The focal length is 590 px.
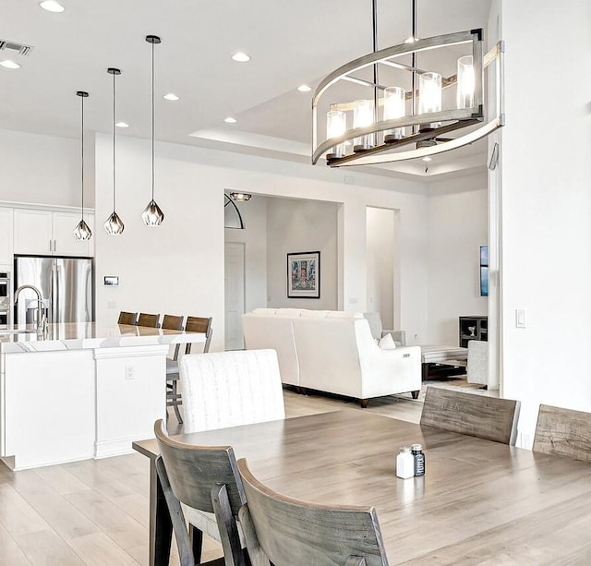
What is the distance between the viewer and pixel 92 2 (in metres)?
3.93

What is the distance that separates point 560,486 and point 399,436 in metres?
0.67

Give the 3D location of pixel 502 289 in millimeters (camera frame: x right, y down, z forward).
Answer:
(1262, 39, 3617)

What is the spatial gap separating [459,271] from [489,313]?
623 cm

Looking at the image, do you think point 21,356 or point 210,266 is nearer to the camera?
point 21,356

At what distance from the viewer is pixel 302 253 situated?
10938 millimetres

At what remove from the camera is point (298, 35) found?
4500 millimetres

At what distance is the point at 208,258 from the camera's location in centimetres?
816

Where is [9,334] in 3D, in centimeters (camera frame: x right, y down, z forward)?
(-226, 41, 471)

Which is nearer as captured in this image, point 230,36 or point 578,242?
point 578,242

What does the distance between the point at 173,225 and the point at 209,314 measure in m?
1.30

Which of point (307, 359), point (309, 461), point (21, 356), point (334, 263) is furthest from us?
point (334, 263)

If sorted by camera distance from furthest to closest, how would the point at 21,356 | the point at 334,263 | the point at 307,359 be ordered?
1. the point at 334,263
2. the point at 307,359
3. the point at 21,356

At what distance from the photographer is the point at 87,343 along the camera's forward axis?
4152mm

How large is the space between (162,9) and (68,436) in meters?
3.03

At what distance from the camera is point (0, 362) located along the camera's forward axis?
3.98 m

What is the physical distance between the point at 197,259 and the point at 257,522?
277 inches

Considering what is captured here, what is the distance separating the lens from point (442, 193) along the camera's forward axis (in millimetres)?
10688

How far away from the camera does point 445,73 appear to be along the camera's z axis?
241 inches

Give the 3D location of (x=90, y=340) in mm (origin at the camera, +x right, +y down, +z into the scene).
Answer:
(-1434, 401, 4164)

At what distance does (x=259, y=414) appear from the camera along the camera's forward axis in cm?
257

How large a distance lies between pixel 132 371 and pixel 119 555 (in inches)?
76.3

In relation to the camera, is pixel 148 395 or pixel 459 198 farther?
pixel 459 198
